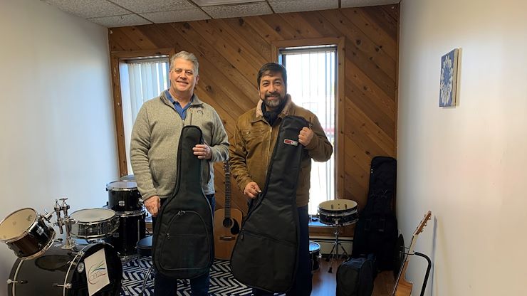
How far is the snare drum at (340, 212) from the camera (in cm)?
269.7
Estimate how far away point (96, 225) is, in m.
2.246
